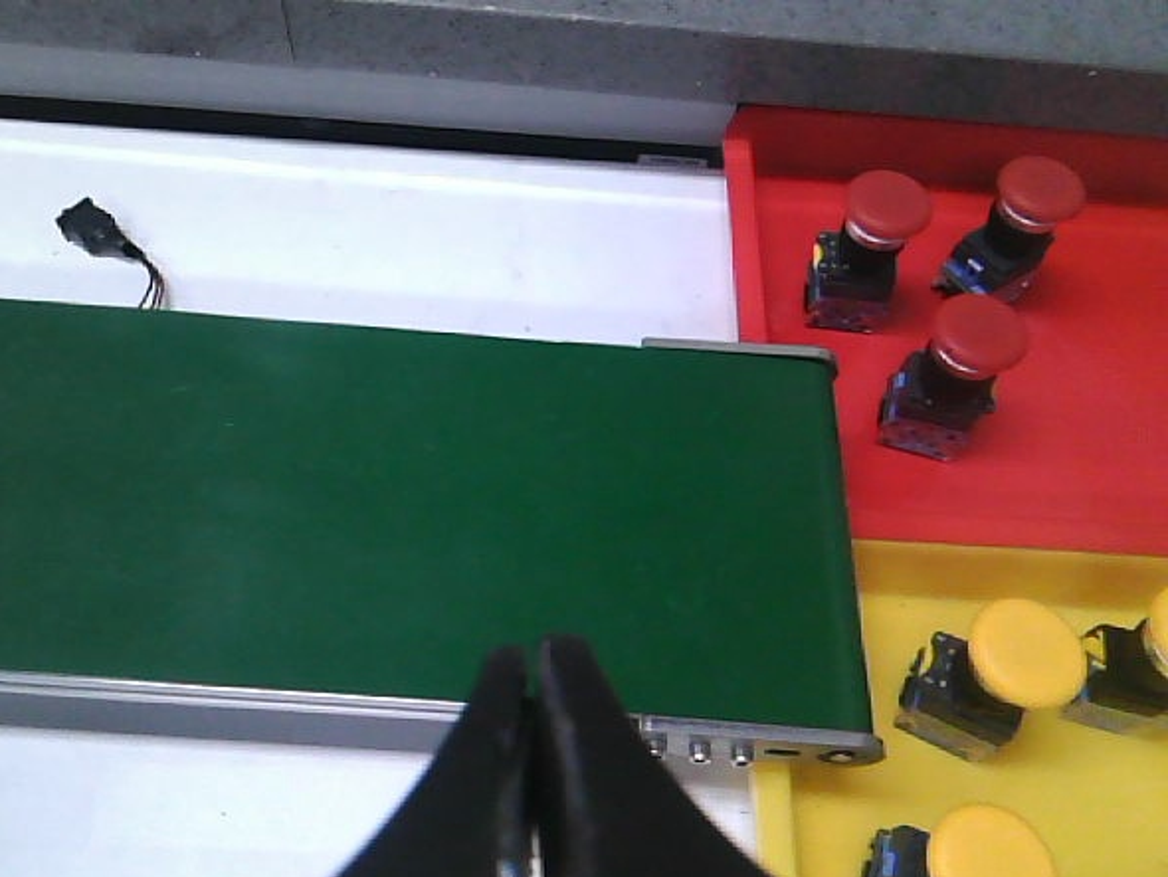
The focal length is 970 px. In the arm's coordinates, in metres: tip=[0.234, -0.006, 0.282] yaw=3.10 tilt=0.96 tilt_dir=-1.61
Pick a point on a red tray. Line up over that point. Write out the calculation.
Red tray: at (1060, 470)
Going straight down, the gripper lands: below the image
Error right in the image ≈ 0.237 m
Error up in the image ≈ 0.197 m
Image right, in the arm's axes = (cos(yaw), sin(yaw)) = (cos(3.10), sin(3.10)) = (-0.999, 0.042)
Image up, in the arm's axes = (-sin(yaw), cos(yaw)) = (-0.042, -0.999)
Move = error right * image right + error up * image up = 0.237 * (-0.999, 0.042) + 0.197 * (-0.042, -0.999) = (-0.245, -0.187) m
Target = tip + move = (0.234, -0.006) + (-0.245, -0.187) = (-0.011, -0.193) m
Length of the move = sqrt((-0.245)^2 + (-0.187)^2) = 0.308 m
Lined up to begin with (within 0.02 m)? 0.308 >= 0.02, so no
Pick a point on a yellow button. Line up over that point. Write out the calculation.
Yellow button: at (990, 866)
Going straight down, the gripper lands: below the image
Error right in the image ≈ 0.127 m
Error up in the image ≈ 0.017 m
Image right, in the arm's axes = (cos(yaw), sin(yaw)) = (cos(3.10), sin(3.10)) = (-0.999, 0.042)
Image up, in the arm's axes = (-sin(yaw), cos(yaw)) = (-0.042, -0.999)
Move = error right * image right + error up * image up = 0.127 * (-0.999, 0.042) + 0.017 * (-0.042, -0.999) = (-0.128, -0.012) m
Target = tip + move = (0.234, -0.006) + (-0.128, -0.012) = (0.106, -0.018) m
Length of the move = sqrt((-0.128)^2 + (-0.012)^2) = 0.129 m
Lined up to begin with (within 0.02 m)? 0.129 >= 0.02, so no
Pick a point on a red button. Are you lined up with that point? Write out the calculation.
Red button: at (980, 335)
Going straight down, the gripper lands: below the image
Error right in the image ≈ 0.177 m
Error up in the image ≈ 0.213 m
Image right, in the arm's axes = (cos(yaw), sin(yaw)) = (cos(3.10), sin(3.10)) = (-0.999, 0.042)
Image up, in the arm's axes = (-sin(yaw), cos(yaw)) = (-0.042, -0.999)
Move = error right * image right + error up * image up = 0.177 * (-0.999, 0.042) + 0.213 * (-0.042, -0.999) = (-0.186, -0.205) m
Target = tip + move = (0.234, -0.006) + (-0.186, -0.205) = (0.048, -0.211) m
Length of the move = sqrt((-0.186)^2 + (-0.205)^2) = 0.277 m
Lined up (within 0.02 m)? 0.277 >= 0.02, so no
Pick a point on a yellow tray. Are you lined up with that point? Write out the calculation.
Yellow tray: at (1091, 786)
Going straight down, the gripper lands: below the image
Error right in the image ≈ 0.206 m
Error up in the image ≈ 0.059 m
Image right, in the arm's axes = (cos(yaw), sin(yaw)) = (cos(3.10), sin(3.10)) = (-0.999, 0.042)
Image up, in the arm's axes = (-sin(yaw), cos(yaw)) = (-0.042, -0.999)
Move = error right * image right + error up * image up = 0.206 * (-0.999, 0.042) + 0.059 * (-0.042, -0.999) = (-0.208, -0.050) m
Target = tip + move = (0.234, -0.006) + (-0.208, -0.050) = (0.026, -0.056) m
Length of the move = sqrt((-0.208)^2 + (-0.050)^2) = 0.214 m
Lined up (within 0.02 m)? 0.214 >= 0.02, so no
